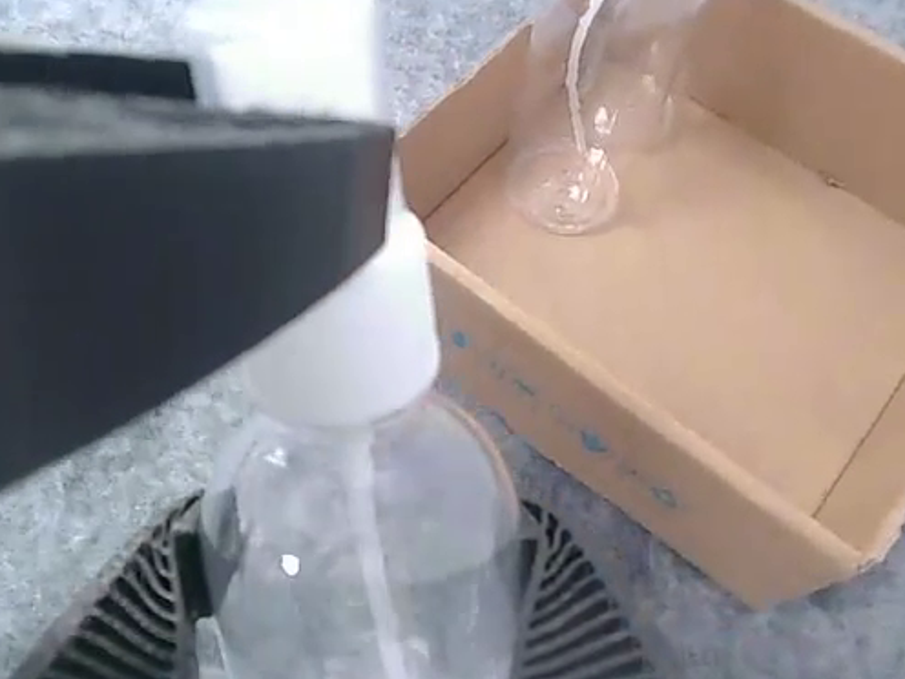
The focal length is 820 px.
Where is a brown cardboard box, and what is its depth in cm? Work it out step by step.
Position in the image: (739, 360)
Endpoints: (558, 463), (871, 37)
Size in pixels = √((871 − 558)² + (463 − 37)²) = 529 px
True size ≈ 17.4 cm
Distance from the camera = focal length × true size / size in pixels = 820 × 17.4 / 529 = 27.0 cm
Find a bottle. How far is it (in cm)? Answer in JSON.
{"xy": [362, 506], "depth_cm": 10.6}
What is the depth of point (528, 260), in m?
0.289
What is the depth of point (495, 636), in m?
0.112
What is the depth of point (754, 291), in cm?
28.5
